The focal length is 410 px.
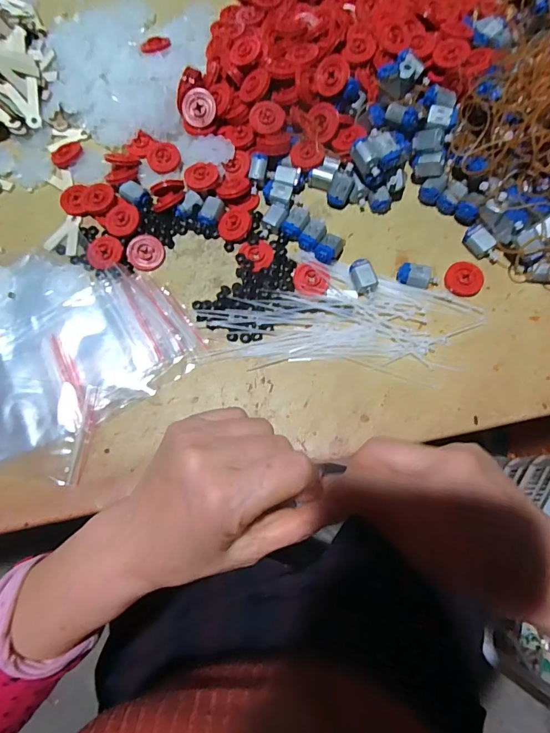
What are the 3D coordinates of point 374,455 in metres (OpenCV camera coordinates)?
(0.058, 0.052, 0.238)

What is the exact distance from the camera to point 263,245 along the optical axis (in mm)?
380

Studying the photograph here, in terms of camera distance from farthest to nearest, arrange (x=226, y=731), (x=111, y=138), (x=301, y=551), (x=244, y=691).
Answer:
(x=301, y=551)
(x=111, y=138)
(x=244, y=691)
(x=226, y=731)

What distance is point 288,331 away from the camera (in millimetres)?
358

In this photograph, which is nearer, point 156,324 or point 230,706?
point 230,706

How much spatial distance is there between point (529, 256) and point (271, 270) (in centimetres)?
22.2

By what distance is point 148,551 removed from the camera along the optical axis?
212 millimetres

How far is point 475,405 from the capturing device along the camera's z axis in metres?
0.334

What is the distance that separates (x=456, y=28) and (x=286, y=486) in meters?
0.460

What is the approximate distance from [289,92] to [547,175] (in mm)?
241

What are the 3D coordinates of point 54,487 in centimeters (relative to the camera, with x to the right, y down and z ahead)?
(-17.4, 9.6, 32.2)

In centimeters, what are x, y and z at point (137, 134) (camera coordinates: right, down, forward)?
(-13.7, -23.2, 40.7)

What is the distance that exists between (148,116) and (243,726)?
492 millimetres

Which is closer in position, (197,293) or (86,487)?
(86,487)

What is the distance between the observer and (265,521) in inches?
8.97

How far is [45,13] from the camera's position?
45.7cm

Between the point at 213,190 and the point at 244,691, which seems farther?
the point at 213,190

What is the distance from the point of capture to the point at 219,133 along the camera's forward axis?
0.406 meters

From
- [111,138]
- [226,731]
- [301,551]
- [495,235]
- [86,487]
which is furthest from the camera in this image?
[301,551]

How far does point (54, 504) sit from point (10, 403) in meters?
0.093

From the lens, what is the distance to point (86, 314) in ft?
1.164

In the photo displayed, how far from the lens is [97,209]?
38.2 cm

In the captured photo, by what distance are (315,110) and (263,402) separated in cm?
27.6
